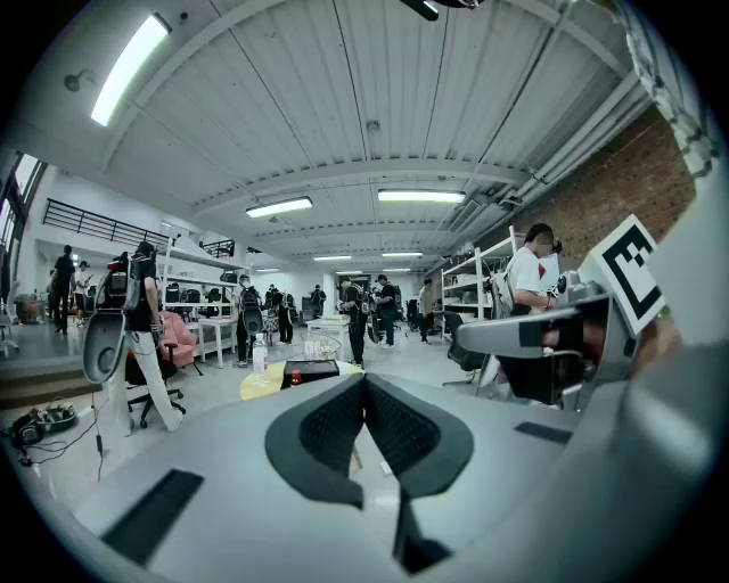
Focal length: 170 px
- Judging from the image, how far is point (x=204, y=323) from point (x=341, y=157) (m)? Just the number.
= 3.3
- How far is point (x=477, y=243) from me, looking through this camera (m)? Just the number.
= 3.7
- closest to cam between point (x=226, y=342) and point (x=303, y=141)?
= point (x=303, y=141)
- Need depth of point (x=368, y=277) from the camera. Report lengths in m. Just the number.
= 5.3
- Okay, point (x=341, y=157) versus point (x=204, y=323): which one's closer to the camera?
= point (x=341, y=157)
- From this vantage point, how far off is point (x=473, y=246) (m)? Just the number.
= 3.1
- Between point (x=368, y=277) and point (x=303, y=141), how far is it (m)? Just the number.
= 4.0
